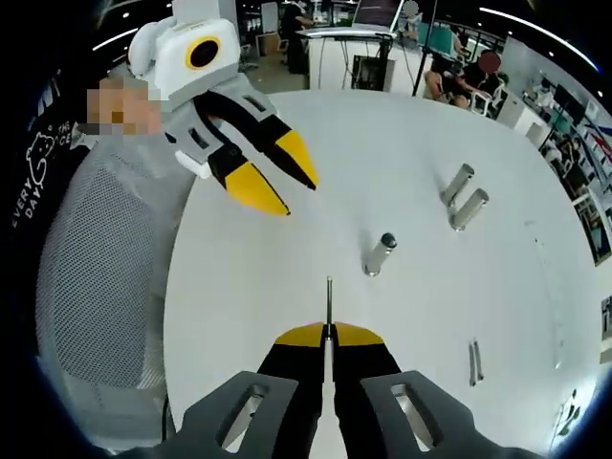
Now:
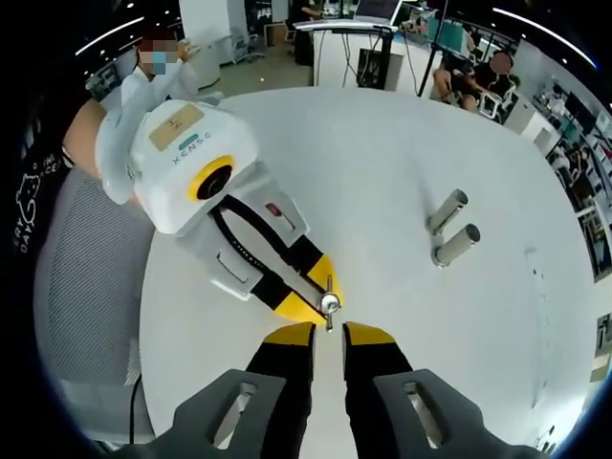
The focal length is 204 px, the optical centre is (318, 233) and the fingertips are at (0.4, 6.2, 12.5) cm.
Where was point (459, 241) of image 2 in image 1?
[471, 205]
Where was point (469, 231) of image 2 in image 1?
[480, 193]
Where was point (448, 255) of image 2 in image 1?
[463, 219]
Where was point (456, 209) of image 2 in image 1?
[466, 180]
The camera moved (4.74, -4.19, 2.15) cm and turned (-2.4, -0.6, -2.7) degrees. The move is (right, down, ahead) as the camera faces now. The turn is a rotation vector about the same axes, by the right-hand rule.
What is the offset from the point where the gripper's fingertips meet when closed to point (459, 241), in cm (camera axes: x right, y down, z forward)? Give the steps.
In image 1: (471, 205)
Lens distortion: too large to triangulate
Estimated depth ≈ 15.9 cm
Right of the camera ≈ 13.4 cm
Down from the camera ≈ 0.7 cm
From the fingertips = (right, down, depth) - fingertips = (13.4, 0.7, 15.9) - (0.4, 6.2, 12.5) = (13.0, -5.5, 3.4) cm
Is that point where the fingertips would close? no
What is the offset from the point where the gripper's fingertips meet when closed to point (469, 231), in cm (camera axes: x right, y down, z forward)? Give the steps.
In image 1: (480, 193)
Lens distortion: too large to triangulate
Estimated depth ≈ 14.8 cm
Right of the camera ≈ 13.8 cm
Down from the camera ≈ -0.2 cm
From the fingertips = (right, down, depth) - fingertips = (13.8, -0.2, 14.8) - (0.4, 6.2, 12.5) = (13.4, -6.4, 2.3) cm
Is that point where the fingertips would close? no
